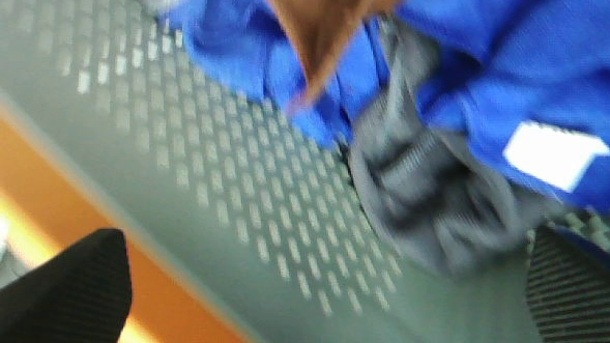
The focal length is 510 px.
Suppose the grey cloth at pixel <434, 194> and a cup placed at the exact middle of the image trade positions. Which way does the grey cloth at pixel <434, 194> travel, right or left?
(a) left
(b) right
a
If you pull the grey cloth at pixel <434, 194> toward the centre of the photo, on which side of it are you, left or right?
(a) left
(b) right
a
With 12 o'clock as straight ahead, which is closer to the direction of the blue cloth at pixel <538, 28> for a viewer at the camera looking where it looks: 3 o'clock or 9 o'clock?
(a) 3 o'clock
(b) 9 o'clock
a
